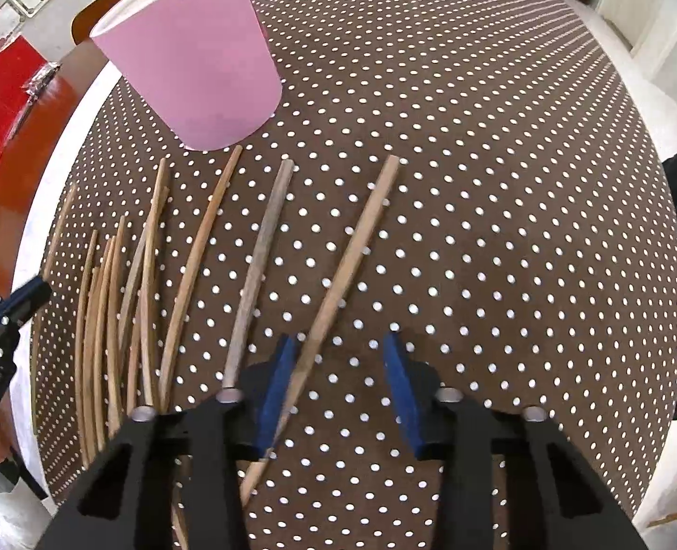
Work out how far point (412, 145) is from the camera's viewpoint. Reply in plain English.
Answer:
The range from the camera to point (412, 145) is 14.9 centimeters.
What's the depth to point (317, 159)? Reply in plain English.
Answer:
Point (317, 159) appears at a camera distance of 15.2 centimeters.
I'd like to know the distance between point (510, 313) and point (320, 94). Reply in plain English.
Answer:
The 3D distance between point (510, 313) and point (320, 94) comes to 16.9 centimeters.
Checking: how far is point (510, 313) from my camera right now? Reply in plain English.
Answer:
The depth of point (510, 313) is 12.7 centimeters.
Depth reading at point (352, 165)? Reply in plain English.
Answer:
The distance between the camera and point (352, 165) comes out to 14.9 centimeters.
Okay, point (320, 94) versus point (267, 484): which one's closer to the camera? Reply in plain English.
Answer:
Of point (320, 94) and point (267, 484), nearest the camera position is point (267, 484).
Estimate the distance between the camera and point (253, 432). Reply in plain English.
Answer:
Point (253, 432) appears at a camera distance of 6.8 centimeters.
